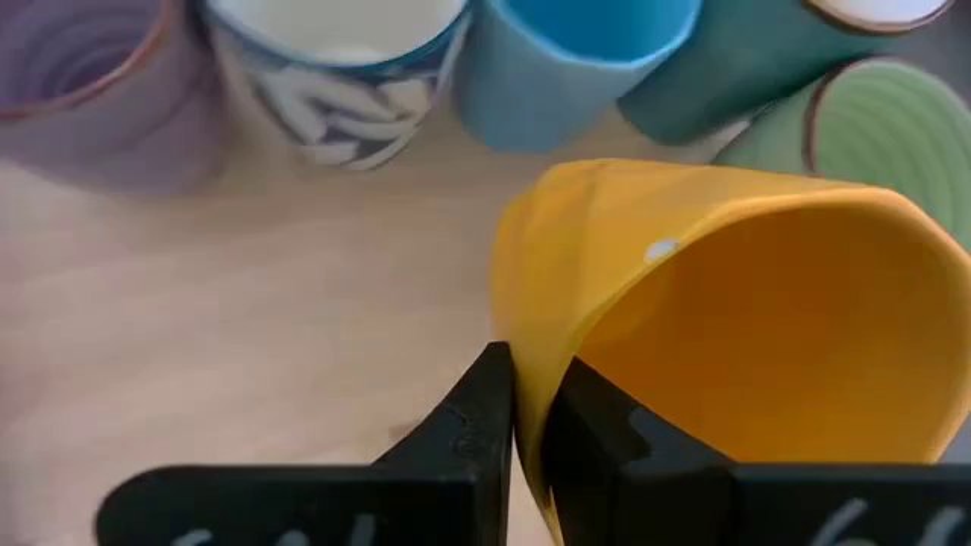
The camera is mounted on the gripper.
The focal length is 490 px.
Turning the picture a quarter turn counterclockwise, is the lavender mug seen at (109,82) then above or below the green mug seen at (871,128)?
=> below
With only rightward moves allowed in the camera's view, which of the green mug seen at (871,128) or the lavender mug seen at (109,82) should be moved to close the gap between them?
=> the lavender mug
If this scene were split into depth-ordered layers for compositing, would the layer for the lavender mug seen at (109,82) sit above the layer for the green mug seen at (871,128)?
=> yes
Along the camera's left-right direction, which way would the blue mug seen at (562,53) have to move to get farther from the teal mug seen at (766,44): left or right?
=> left
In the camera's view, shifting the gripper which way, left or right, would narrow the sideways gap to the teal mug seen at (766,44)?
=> right
